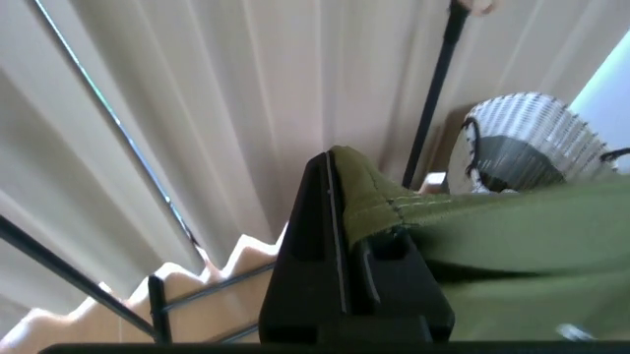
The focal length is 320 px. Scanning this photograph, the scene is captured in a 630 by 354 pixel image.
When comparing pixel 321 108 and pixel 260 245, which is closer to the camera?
pixel 321 108

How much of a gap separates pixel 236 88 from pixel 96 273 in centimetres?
69.2

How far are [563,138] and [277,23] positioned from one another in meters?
0.866

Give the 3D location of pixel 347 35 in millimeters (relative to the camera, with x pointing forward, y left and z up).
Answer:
(684, -73, 297)

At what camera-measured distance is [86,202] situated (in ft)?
2.440

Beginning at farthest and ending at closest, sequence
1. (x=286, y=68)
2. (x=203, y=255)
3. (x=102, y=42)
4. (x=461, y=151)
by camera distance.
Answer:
(x=203, y=255) > (x=461, y=151) > (x=286, y=68) > (x=102, y=42)

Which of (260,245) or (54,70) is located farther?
(260,245)

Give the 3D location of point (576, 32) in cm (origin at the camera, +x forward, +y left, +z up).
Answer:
(90.0, -73.9, 40.0)

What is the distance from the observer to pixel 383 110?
0.889 m

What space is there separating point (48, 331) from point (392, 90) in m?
1.226

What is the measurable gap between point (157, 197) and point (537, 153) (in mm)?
1110

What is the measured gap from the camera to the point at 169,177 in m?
0.747

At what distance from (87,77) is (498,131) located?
1.064 meters

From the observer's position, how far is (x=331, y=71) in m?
0.723

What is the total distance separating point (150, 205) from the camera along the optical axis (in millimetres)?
795

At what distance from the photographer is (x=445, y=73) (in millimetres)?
621

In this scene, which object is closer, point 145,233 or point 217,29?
point 217,29

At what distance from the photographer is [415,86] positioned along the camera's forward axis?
33.41 inches

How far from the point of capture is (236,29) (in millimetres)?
584

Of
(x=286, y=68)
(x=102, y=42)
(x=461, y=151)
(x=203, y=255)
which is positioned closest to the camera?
(x=102, y=42)

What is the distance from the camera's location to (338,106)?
2.693ft

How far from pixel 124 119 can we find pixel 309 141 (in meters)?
0.425

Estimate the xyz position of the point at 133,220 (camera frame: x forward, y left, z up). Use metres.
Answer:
(0.845, 0.479, -0.122)
